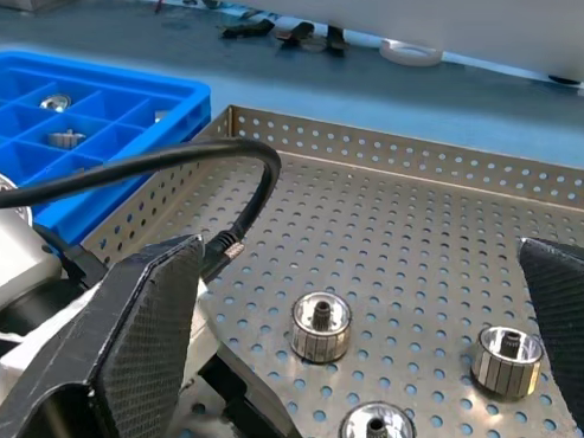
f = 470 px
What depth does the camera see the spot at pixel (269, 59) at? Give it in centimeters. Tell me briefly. The distance from the camera to the spot at pixel (269, 59) is 70.1 centimeters.
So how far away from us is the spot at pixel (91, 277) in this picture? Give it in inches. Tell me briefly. The estimated depth of the spot at pixel (91, 277) from the camera is 7.9 inches.
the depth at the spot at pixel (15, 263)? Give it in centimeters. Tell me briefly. The spot at pixel (15, 263) has a depth from the camera of 17.4 centimeters.
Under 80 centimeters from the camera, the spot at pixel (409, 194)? Yes.
